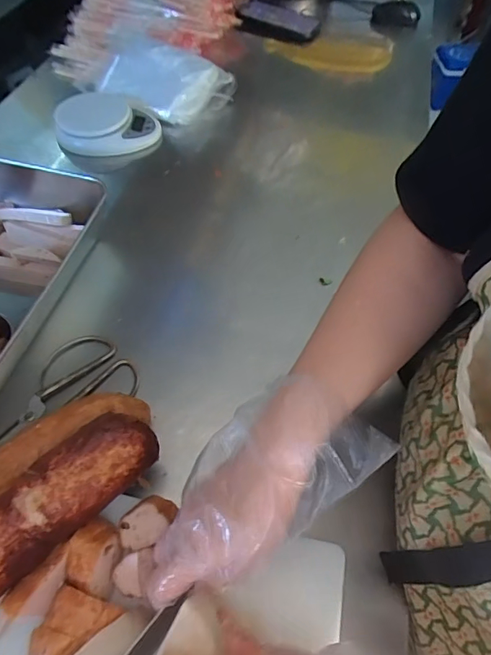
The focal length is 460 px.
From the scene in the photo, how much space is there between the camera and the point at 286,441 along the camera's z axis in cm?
31.1

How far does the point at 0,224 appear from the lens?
57.1 centimetres

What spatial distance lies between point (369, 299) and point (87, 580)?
0.29 metres

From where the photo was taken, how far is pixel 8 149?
696mm

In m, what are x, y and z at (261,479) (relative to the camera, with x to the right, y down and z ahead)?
(0.011, 0.102, 0.305)

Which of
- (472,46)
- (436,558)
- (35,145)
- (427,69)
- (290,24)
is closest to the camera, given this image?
(436,558)

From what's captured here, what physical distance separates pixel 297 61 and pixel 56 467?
4.281 feet

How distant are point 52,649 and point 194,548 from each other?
0.12 m

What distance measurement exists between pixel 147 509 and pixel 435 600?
234 millimetres

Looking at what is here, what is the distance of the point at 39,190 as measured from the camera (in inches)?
23.54

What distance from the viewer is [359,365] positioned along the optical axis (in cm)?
32.5

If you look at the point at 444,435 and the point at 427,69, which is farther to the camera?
the point at 427,69

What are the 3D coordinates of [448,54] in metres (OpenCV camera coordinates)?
(0.968, -1.302, 2.173)

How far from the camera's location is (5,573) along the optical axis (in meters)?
0.31

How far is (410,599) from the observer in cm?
36.3

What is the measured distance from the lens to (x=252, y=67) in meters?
1.19

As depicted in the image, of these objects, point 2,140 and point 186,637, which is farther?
point 2,140

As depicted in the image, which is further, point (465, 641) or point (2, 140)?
point (2, 140)

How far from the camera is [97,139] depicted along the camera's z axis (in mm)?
669

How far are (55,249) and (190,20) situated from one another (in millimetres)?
584

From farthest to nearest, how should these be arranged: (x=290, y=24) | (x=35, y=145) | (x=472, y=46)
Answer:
(x=472, y=46), (x=290, y=24), (x=35, y=145)

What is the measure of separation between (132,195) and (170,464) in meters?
0.37

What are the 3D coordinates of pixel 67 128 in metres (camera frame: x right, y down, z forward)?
(-0.262, -0.292, 0.669)
